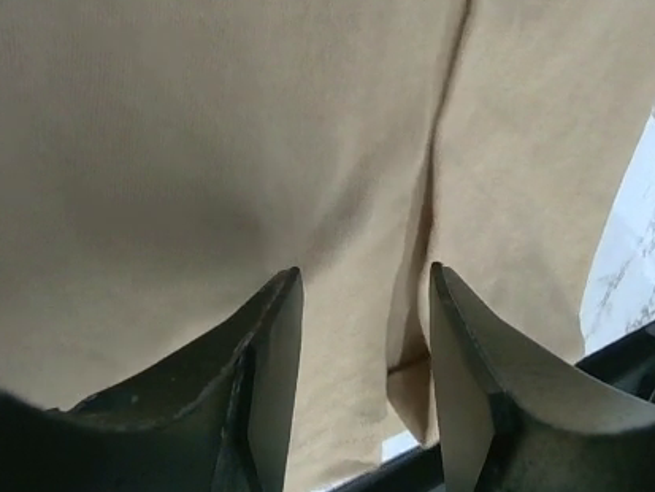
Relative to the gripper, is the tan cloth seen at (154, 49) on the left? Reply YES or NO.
YES
